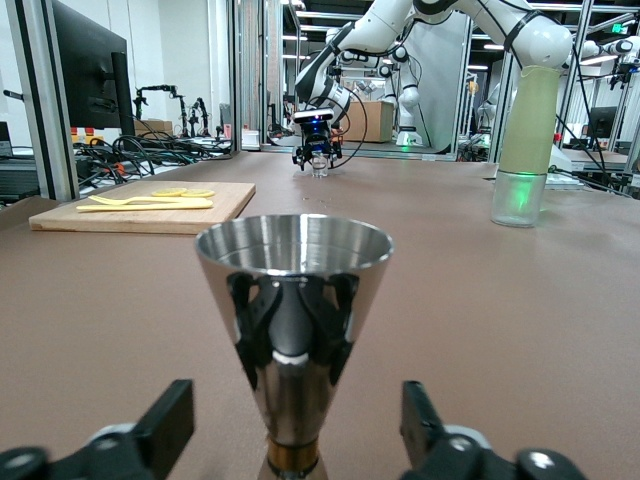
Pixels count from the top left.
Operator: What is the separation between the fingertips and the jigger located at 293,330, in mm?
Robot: Around 95 millimeters, I'd say.
